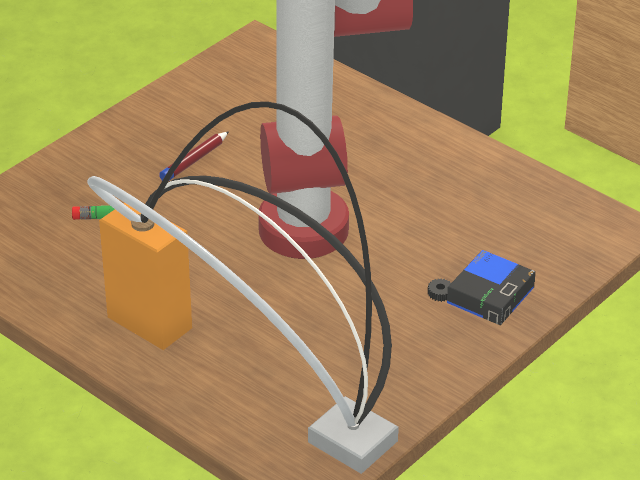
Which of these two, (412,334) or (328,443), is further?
(412,334)

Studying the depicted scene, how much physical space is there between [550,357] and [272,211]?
1.350m

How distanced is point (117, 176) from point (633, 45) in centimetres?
170.8

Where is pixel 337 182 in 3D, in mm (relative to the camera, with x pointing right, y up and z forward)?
(21, 70, 2439)

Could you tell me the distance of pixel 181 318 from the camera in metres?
2.360

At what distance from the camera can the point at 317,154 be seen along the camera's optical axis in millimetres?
2412

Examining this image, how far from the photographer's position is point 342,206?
2515mm

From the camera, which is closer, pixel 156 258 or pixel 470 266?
pixel 156 258

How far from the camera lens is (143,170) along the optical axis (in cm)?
262.8

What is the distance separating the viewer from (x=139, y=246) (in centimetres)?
227.9

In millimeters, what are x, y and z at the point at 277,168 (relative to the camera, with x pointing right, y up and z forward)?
(-51, 86, 2407)

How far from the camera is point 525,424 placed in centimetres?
360.2

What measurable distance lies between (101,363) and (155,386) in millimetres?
76

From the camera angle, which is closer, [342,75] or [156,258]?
[156,258]

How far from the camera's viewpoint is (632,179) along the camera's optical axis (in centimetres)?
415.8

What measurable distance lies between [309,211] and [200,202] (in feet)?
0.586

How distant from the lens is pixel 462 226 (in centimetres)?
254.0
